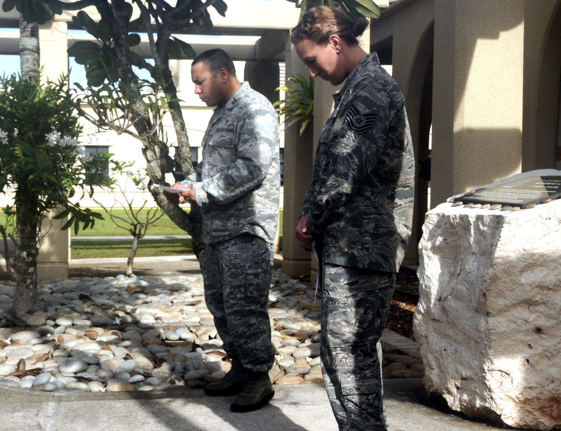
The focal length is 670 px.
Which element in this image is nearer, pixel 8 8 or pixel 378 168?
pixel 378 168

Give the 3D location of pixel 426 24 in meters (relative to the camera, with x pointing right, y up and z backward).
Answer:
(1.97, 2.58, -9.21)

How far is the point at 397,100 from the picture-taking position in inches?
99.8

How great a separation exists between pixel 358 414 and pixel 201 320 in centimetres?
408

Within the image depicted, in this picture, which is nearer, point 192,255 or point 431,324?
point 431,324

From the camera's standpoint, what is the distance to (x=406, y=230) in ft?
8.76

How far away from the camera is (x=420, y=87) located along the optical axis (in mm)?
10161

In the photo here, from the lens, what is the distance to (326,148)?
103 inches

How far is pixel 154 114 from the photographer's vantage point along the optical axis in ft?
17.8

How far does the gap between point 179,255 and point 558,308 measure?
9632 millimetres

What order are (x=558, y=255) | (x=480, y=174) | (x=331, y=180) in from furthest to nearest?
(x=480, y=174)
(x=558, y=255)
(x=331, y=180)

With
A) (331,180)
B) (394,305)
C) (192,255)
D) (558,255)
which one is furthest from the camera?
(192,255)

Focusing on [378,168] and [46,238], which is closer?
[378,168]

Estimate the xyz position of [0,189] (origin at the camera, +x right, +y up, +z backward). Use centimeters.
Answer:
(-239, 23, -562)

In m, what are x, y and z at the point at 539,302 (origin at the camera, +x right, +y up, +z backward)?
(1.23, -0.41, -3.21)

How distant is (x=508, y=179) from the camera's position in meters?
3.91

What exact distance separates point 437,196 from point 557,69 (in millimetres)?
3786

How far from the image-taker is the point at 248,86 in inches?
149

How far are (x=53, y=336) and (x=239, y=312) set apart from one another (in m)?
2.64

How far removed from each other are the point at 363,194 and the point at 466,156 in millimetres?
2519

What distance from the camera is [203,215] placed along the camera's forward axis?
3.72m

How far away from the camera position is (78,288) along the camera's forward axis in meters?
7.98

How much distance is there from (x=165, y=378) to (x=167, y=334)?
4.20 feet
